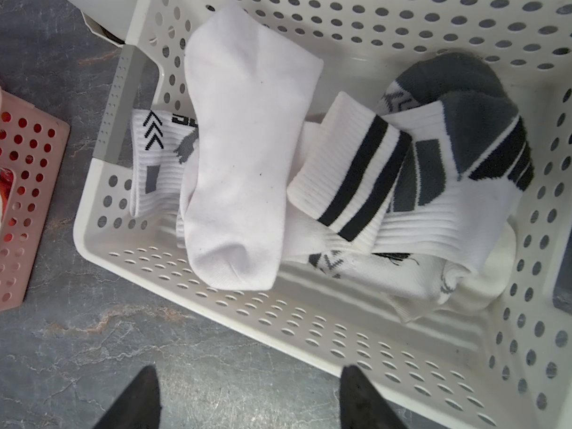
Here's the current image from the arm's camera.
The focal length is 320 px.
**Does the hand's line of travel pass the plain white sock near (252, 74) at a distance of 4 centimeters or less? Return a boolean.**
False

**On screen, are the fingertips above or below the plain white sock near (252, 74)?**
Below.

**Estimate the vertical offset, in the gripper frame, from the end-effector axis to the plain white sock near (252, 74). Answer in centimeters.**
6.8 centimeters up.

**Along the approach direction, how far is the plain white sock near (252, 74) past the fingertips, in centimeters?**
15.7 centimeters.

